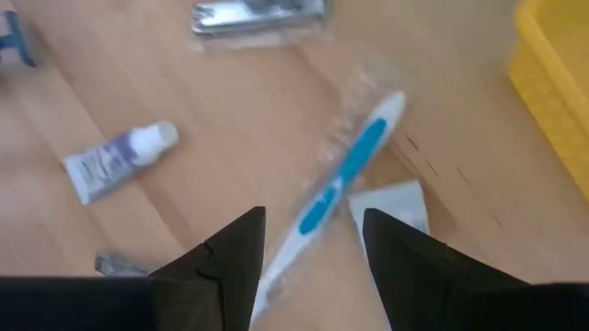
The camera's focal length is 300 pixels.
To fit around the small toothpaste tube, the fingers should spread 2.7 centimetres.
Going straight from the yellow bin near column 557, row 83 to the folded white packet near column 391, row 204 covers 8.0 centimetres.
